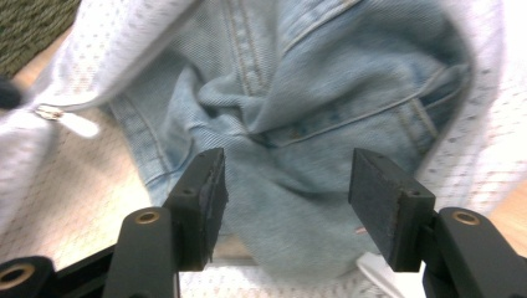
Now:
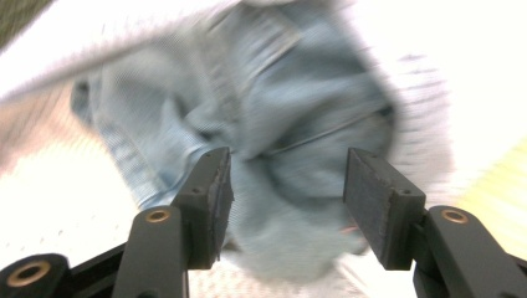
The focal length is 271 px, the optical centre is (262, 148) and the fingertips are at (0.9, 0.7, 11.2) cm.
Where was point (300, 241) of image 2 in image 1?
[313, 238]
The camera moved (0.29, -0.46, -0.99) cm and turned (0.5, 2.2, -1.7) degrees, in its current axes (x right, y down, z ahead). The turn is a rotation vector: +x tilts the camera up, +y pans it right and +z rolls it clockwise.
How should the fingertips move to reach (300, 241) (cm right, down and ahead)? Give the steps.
Same point in image 1: (313, 238)
Lens distortion: small
Without the rotation = (313, 238) rotated by (-0.5, -2.2, 1.7) degrees = (300, 241)
Parallax in x = 300 - 300 = 0 px, too small to triangulate
Depth ≈ 13.7 cm
Right of the camera = (x - centre x) * depth / focal length = (300 - 262) * 13.7 / 271 = 1.9 cm
Down from the camera = (y - centre y) * depth / focal length = (241 - 148) * 13.7 / 271 = 4.7 cm
Offset = (right, down, depth) - fingertips = (1.9, 4.7, 13.7) - (0.9, 0.7, 11.2) = (1.0, 4.0, 2.5) cm
Is that point where the fingertips would close? no
